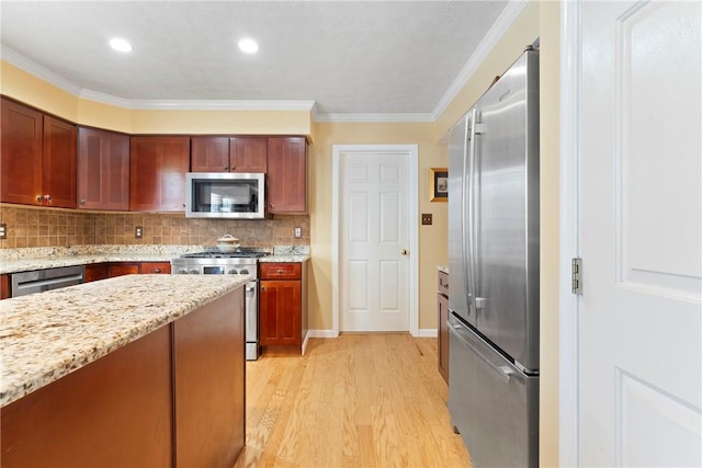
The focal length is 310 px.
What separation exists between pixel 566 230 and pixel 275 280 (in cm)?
249

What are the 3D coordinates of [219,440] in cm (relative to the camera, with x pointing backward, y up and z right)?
(-136, -89, -57)

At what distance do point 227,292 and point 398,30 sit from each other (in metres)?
1.89

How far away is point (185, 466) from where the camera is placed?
108cm

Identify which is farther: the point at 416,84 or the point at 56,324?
the point at 416,84

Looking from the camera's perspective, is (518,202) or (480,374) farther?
(480,374)

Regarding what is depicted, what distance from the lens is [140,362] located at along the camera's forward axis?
0.87 m

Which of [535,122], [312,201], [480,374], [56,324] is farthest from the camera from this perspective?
[312,201]

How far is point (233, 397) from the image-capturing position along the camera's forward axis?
150 cm

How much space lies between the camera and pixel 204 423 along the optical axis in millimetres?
1216

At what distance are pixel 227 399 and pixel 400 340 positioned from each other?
87.9 inches

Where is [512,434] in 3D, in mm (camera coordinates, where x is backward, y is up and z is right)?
(-1158, -740, 597)

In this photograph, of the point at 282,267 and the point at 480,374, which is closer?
the point at 480,374

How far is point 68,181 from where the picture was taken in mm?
2877

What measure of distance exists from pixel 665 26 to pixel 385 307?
10.6ft

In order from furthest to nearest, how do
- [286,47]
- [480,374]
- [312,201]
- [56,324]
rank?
[312,201] > [286,47] > [480,374] > [56,324]

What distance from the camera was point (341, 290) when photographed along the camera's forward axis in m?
3.57

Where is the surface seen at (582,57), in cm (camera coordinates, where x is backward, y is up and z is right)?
(-84, 48, 62)

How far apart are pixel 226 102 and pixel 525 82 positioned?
2864 mm

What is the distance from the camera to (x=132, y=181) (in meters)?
3.17

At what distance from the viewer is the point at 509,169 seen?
1.18 metres

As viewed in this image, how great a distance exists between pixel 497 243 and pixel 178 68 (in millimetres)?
2713

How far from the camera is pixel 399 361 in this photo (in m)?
2.82
